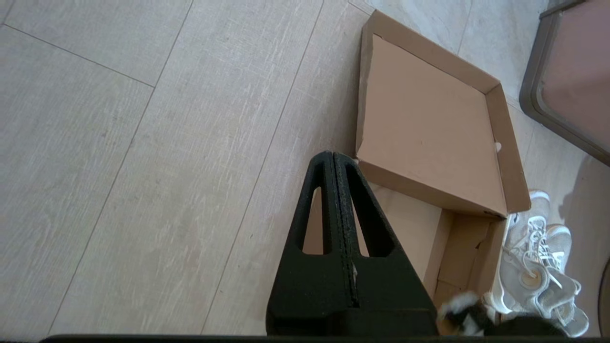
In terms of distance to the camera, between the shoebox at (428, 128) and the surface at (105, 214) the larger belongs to the shoebox at (428, 128).
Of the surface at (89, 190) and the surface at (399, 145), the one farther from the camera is the surface at (399, 145).
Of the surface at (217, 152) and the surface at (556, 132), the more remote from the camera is the surface at (556, 132).
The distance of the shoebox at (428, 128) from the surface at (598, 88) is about 38 cm.
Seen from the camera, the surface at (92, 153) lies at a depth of 39 cm.
